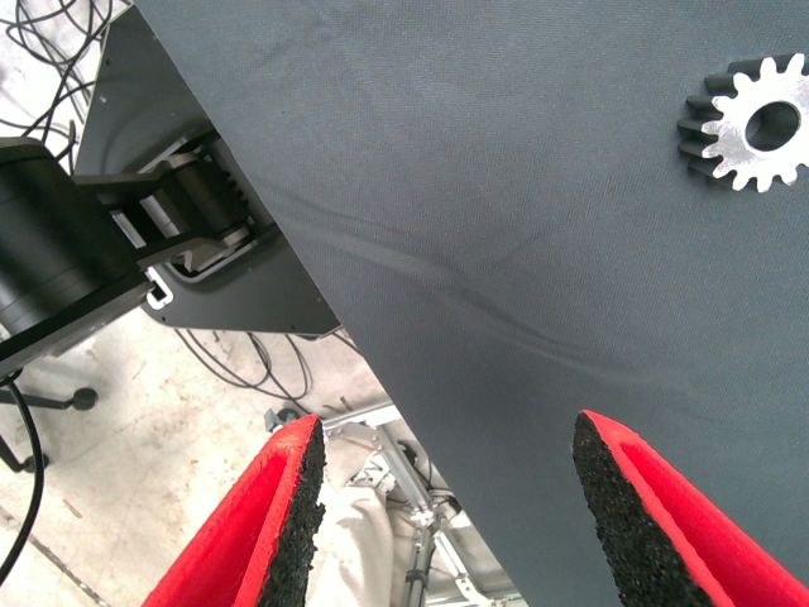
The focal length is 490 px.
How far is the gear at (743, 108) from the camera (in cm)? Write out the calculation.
Real size: about 4.1 cm
Edge pixels: (743, 62), (743, 187)
Apparent size = 187 - 62 = 125 px
Distance from the camera = focal length * real size / apparent size = 490 * 4.1 / 125 = 16.1 cm
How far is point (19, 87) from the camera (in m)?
1.191
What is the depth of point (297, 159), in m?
0.210
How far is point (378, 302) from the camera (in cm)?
23.1
